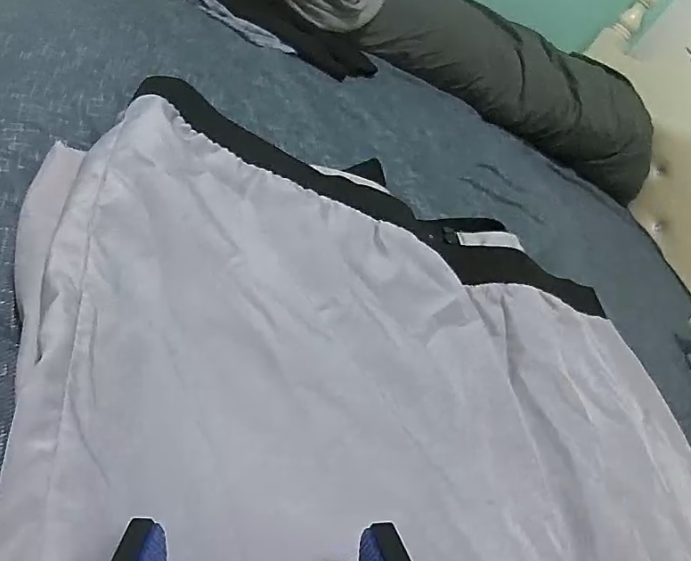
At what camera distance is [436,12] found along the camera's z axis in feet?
2.96

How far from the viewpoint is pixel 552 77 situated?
1.01m

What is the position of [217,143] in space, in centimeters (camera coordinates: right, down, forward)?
(-6.4, -7.2, 27.4)

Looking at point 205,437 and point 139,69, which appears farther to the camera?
point 139,69

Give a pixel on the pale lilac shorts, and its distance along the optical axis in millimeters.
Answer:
(330, 386), 205 millimeters

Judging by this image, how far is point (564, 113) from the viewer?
101.9 cm

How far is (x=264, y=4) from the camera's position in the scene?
0.65 meters

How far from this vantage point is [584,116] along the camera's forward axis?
3.380 feet

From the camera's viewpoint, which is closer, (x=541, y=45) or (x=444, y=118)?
(x=444, y=118)

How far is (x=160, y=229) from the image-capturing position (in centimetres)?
20.9

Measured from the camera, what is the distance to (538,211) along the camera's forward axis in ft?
2.49

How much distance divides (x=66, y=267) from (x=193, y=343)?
0.169 feet

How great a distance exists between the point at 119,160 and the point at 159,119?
0.04 metres

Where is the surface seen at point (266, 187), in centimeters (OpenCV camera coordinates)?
(-3.9, -4.8, 27.5)

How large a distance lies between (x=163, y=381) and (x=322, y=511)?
6.5cm

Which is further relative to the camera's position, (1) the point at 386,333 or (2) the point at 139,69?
(2) the point at 139,69

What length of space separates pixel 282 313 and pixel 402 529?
0.10 meters

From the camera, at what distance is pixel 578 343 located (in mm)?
375
